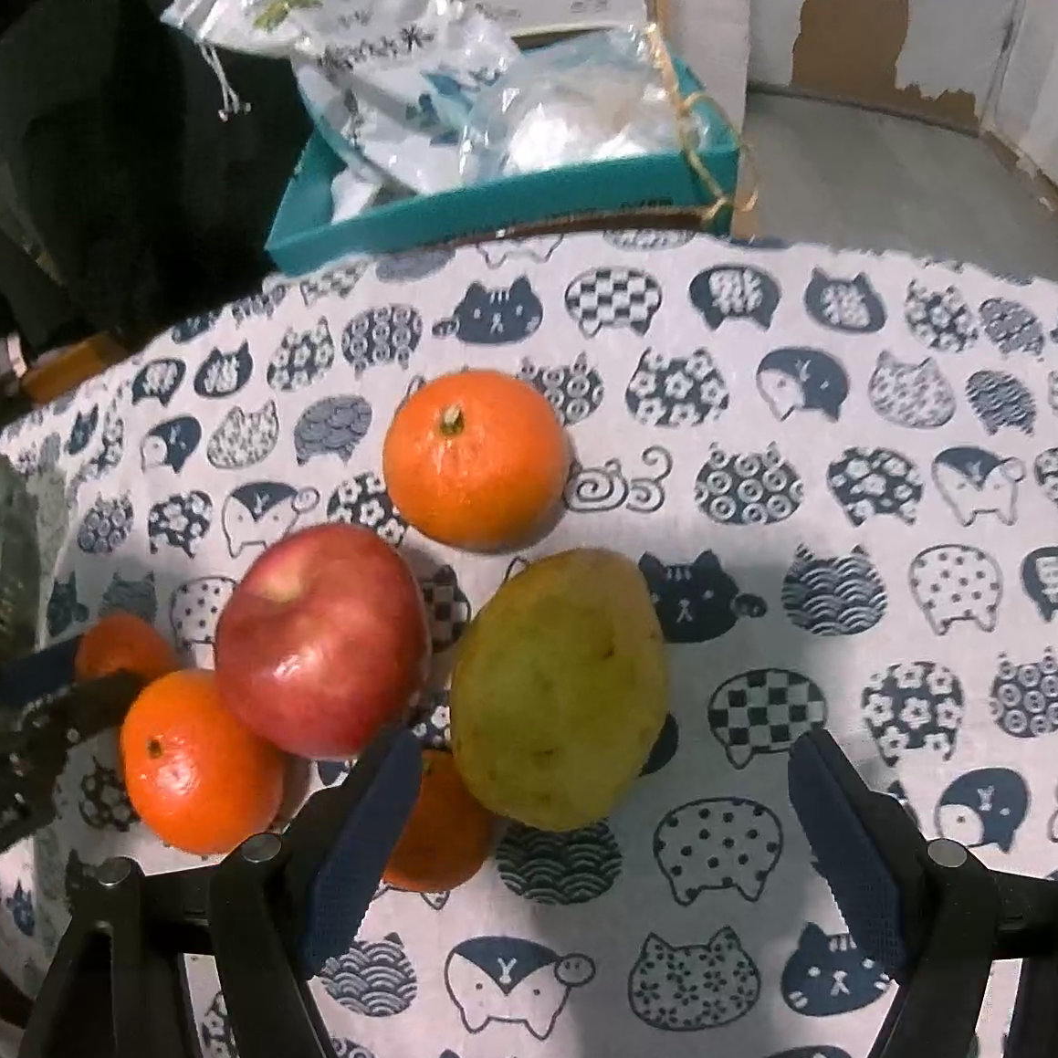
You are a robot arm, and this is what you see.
1. Is the pear seen at (558,688) less than 0.1 m wide from edge to edge?
A: Yes
B: No
A
2. The red apple seen at (320,639): which way does the pear seen at (558,688) have to move to get there, right or left?
A: right
B: left
B
3. In the image, is the mandarin seen at (436,822) down or up with respect to the red apple seen at (320,639)?
A: down
B: up
A
4. How do I get the pear seen at (558,688) to the location of the mandarin seen at (436,822)? Answer in camera directions: left/right, up/down, forward/back.
A: left: 0.035 m / down: 0.041 m / forward: 0.012 m
B: left: 0.035 m / up: 0.041 m / forward: 0.012 m
C: right: 0.035 m / up: 0.041 m / forward: 0.012 m
D: right: 0.035 m / down: 0.041 m / forward: 0.012 m
A
